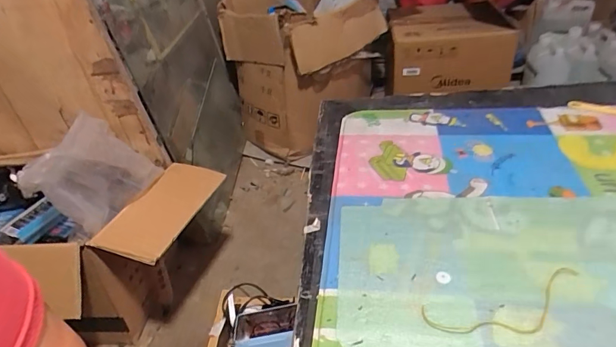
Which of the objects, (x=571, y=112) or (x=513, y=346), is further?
(x=571, y=112)

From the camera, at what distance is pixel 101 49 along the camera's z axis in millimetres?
752

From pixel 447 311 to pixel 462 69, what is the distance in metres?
0.89

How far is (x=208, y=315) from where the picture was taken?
0.92 metres

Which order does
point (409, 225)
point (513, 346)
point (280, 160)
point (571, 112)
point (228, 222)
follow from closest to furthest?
point (513, 346), point (409, 225), point (571, 112), point (228, 222), point (280, 160)

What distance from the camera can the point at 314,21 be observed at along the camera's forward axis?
1.05 metres

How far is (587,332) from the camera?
1.670 ft

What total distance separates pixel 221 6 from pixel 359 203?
0.79m

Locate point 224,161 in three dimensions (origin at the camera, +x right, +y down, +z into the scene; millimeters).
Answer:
(-253, -38, 1244)

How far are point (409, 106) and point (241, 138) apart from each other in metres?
0.60

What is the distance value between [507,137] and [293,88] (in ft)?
1.89

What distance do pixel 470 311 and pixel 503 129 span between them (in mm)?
481

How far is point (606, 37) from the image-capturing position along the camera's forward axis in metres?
1.36

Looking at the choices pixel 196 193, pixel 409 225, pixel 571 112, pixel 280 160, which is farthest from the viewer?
pixel 280 160

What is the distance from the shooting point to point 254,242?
3.548ft

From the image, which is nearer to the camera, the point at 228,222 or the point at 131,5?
the point at 131,5

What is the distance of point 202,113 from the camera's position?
121.0cm

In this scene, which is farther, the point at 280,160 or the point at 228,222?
the point at 280,160

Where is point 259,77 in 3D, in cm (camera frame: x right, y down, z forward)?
(-14.3, -28.0, 119.9)

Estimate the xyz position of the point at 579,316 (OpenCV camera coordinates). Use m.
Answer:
(0.340, 0.179, 0.527)

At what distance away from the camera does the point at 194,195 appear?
0.79 metres

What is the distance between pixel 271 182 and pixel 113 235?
1.977 feet

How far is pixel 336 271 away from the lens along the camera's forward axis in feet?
2.04
